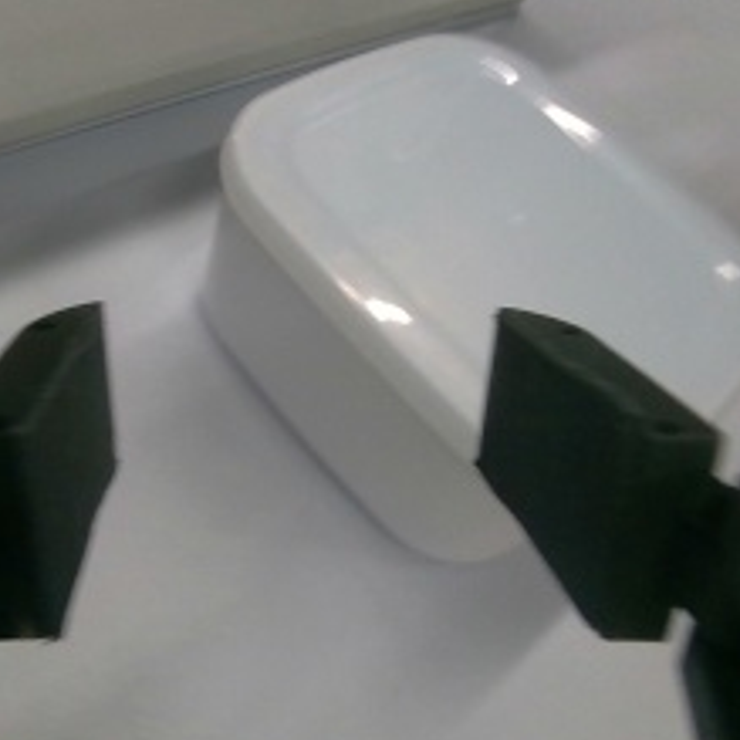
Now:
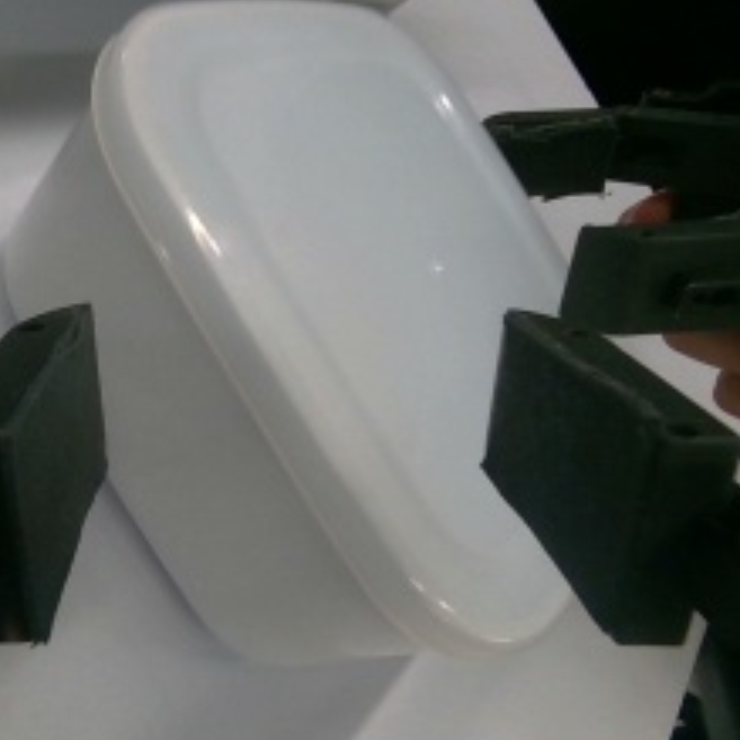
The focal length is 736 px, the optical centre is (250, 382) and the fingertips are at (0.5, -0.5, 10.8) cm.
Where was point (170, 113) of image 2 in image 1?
[275, 166]
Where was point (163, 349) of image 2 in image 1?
[314, 336]
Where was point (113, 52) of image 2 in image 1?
[230, 137]
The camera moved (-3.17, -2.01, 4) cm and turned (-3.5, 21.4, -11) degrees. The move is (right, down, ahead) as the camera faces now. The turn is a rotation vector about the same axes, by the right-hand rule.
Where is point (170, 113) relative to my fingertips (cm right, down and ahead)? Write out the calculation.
Match in image 1: (275, 166)
Lens distortion: small
Without the rotation = (275, 166) rotated by (3.5, -21.4, 11) degrees = (39, 86)
Shift in x = 39 - 170 = -131 px
Pixels from centre = 39 - 250 = -211 px
Depth = (focal length * move right - pixels from centre * move ahead) / shift = (736 * (-3.17) - (-211) * 4) / (-131) = (-2333.12 - (-844)) / (-131) = -1489.12 / (-131) = 11.4 cm
Right of the camera = (x - centre x) * depth / focal length = (170 - 250) * 11.4 / 736 = -1.2 cm
Down from the camera = (y - centre y) * depth / focal length = (113 - 382) * 11.4 / 736 = -4.2 cm
Offset = (right, down, depth) - fingertips = (-1.2, -4.2, 11.4) - (0.5, -0.5, 10.8) = (-1.7, -3.7, 0.6) cm
Between the fingers? no
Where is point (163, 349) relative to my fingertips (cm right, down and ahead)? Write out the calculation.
Match in image 1: (314, 336)
Lens distortion: small
Without the rotation = (314, 336) rotated by (3.5, -21.4, 11) degrees = (47, 274)
Shift in x = 47 - 163 = -116 px
Pixels from centre = 47 - 250 = -203 px
Depth = (focal length * move right - pixels from centre * move ahead) / shift = (736 * (-3.17) - (-203) * 4) / (-116) = (-2333.12 - (-812)) / (-116) = -1521.12 / (-116) = 13.1 cm
Right of the camera = (x - centre x) * depth / focal length = (163 - 250) * 13.1 / 736 = -1.5 cm
Down from the camera = (y - centre y) * depth / focal length = (349 - 382) * 13.1 / 736 = -0.6 cm
Offset = (right, down, depth) - fingertips = (-1.5, -0.6, 13.1) - (0.5, -0.5, 10.8) = (-2.0, -0.1, 2.3) cm
Between the fingers? no
